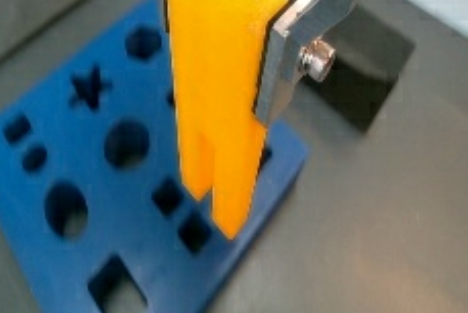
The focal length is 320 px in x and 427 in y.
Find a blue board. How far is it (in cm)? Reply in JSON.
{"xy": [80, 176], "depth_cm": 28.1}
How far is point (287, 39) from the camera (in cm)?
10.4
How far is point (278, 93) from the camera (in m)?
0.122
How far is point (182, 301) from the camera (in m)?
0.238
